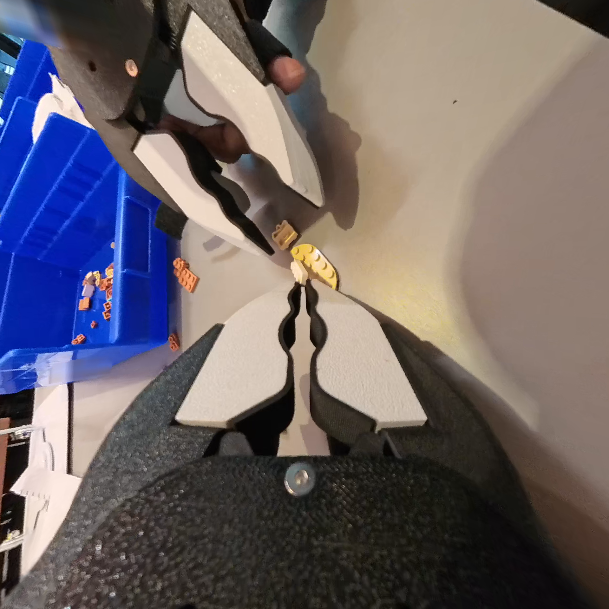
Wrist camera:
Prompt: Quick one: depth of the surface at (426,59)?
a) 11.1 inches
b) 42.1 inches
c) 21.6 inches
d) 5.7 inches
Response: d

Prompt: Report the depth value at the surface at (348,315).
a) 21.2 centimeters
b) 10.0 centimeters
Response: b

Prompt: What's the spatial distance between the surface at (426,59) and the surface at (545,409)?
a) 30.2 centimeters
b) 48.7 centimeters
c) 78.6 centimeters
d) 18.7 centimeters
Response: d

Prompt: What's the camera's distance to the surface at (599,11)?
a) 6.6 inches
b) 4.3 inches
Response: b

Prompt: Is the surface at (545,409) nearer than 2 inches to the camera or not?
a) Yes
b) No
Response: b

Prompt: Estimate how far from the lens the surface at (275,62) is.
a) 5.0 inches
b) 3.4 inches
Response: a

